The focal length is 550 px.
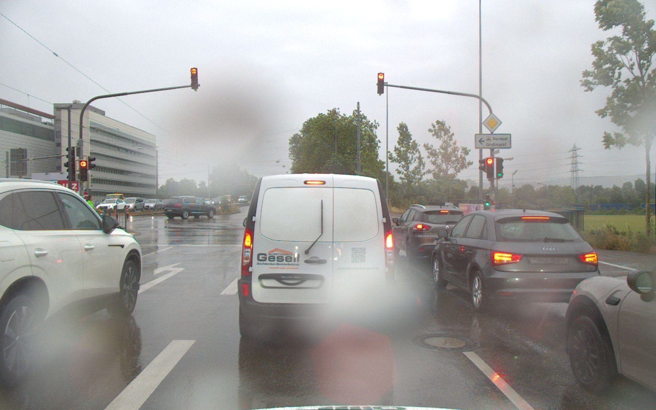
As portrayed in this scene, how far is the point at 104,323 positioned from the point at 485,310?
4980 millimetres

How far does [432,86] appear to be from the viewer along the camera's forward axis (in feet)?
76.7

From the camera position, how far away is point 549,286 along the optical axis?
727 centimetres

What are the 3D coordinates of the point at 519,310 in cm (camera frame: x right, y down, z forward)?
(243, 135, 719)

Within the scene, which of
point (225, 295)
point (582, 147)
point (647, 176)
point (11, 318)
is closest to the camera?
point (11, 318)

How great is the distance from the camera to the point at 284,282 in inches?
228

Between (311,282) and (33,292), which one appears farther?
(311,282)

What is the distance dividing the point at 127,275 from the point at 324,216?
116 inches

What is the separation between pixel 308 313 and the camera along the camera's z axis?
5666 millimetres

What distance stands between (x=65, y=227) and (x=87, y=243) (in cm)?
38

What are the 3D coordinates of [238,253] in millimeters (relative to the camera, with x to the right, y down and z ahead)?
(-984, 511, 5737)

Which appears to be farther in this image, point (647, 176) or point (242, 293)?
point (647, 176)

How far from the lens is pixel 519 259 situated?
7355mm

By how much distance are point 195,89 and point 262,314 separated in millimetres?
18378

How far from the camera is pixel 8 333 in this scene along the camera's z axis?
4313 millimetres

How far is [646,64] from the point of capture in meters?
17.2

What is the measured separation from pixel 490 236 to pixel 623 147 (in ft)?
41.7

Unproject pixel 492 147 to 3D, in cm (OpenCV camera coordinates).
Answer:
(667, -215, 2314)

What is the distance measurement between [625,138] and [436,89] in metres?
8.44

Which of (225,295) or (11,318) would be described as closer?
(11,318)

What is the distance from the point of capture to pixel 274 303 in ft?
18.6

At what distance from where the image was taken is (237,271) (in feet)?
18.7

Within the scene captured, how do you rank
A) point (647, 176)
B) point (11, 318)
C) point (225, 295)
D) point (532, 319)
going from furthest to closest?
point (647, 176), point (532, 319), point (225, 295), point (11, 318)
